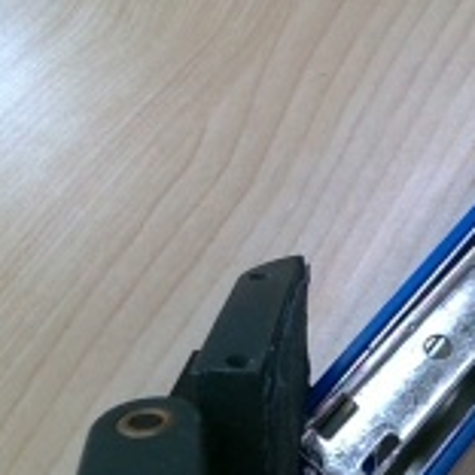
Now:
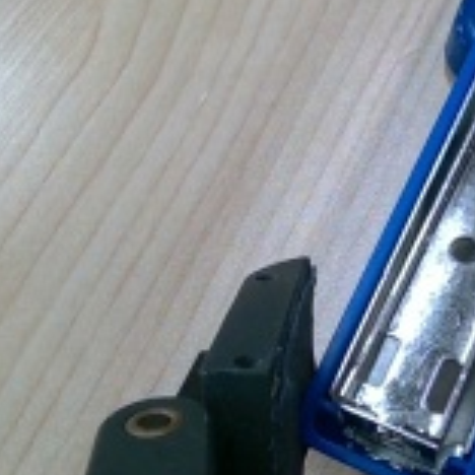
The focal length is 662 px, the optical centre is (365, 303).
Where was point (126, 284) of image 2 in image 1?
hidden
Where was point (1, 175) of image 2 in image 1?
[107, 262]
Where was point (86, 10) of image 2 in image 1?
[193, 117]
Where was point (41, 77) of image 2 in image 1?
[148, 175]
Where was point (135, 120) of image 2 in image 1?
[229, 221]
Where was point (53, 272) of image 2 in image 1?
[146, 357]
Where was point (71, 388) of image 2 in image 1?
hidden
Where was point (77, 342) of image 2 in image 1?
hidden
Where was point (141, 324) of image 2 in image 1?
hidden
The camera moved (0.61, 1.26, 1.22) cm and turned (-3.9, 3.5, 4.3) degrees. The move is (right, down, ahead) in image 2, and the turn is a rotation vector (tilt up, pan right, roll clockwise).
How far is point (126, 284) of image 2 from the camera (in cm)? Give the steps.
Same point in image 1: hidden, so can't triangulate
Depth ≈ 13.2 cm
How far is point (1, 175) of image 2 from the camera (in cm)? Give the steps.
Same point in image 1: (107, 262)
Lens distortion: small
Corrected for the turn = (107, 262) rotated by (3.9, -3.5, -4.3) degrees = (53, 237)
Parallax in y = 237 - 175 = 62 px
Pixels from centre = 237 - 303 = -66 px
Depth = (focal length · move down - pixels from centre · move ahead) / parallax = (662 · 1.26 - (-66) · 1.22) / 62 = (834.12 - (-80.52)) / 62 = 914.64 / 62 = 14.8 cm
